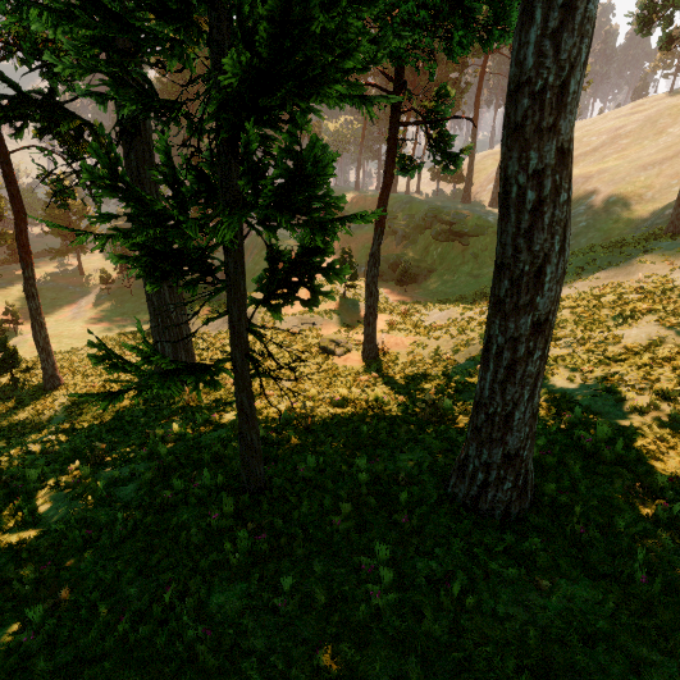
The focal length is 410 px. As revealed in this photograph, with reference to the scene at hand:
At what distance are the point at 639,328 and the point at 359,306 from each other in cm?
1725

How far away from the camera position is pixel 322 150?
7.74m

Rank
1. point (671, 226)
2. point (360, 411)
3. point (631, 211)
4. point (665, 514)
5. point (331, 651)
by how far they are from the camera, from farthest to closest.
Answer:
point (631, 211)
point (671, 226)
point (360, 411)
point (665, 514)
point (331, 651)

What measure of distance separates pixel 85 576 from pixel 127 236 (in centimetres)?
551

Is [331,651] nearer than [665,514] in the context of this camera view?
Yes

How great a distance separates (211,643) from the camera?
529cm

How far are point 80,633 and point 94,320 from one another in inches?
1746

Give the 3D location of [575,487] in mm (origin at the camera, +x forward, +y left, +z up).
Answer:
(7272, -3983, -2471)

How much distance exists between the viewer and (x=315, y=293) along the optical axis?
25.1 ft

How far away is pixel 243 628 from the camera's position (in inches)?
217

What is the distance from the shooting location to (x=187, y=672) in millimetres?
4993

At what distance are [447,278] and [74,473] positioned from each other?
3784 cm

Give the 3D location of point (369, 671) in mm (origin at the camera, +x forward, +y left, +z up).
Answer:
(4802, -315, -3675)

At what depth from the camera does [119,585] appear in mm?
6325

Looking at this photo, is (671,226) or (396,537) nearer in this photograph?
(396,537)

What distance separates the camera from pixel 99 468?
11.7m

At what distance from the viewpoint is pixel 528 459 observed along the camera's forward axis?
21.4 ft

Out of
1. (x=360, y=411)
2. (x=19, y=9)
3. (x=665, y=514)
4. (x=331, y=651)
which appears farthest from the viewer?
(x=360, y=411)

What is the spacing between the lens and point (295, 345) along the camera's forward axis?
22.6m

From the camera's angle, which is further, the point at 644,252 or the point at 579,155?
the point at 579,155

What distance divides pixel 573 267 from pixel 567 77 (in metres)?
28.1

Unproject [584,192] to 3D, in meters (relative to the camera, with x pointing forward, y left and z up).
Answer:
(42.98, -25.46, 15.52)

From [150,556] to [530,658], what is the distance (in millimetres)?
5738
